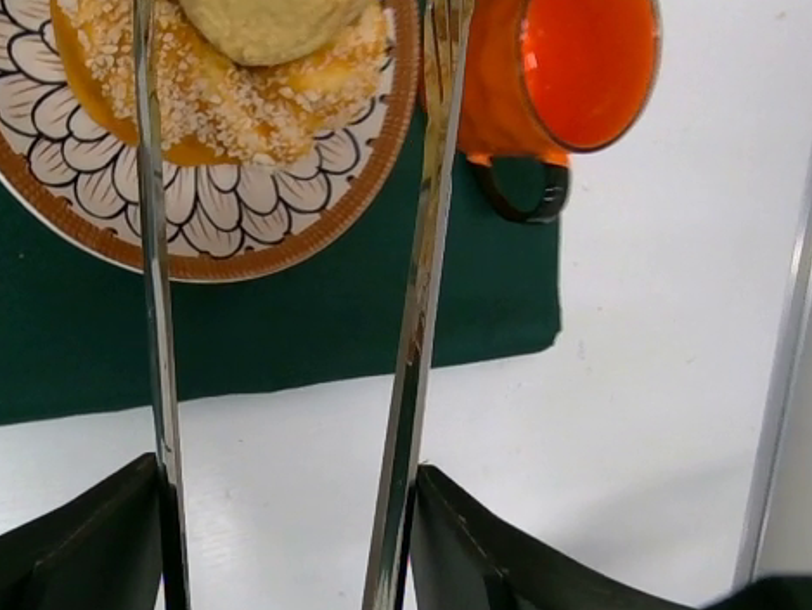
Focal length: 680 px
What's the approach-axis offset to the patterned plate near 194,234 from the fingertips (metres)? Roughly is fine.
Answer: Around 0.17 metres.
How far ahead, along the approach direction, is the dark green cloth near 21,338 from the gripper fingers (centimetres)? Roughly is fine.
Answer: Around 13 centimetres.
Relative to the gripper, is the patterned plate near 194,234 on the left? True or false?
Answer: True.
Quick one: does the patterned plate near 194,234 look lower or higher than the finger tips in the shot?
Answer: Higher.
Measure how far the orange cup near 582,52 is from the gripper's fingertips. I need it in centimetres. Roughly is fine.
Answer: Around 30 centimetres.
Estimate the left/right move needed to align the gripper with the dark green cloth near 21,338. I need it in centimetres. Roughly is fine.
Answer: Left by 13 centimetres.
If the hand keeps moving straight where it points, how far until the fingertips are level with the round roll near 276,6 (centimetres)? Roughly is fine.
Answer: Around 15 centimetres.
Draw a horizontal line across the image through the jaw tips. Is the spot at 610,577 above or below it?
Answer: Below.
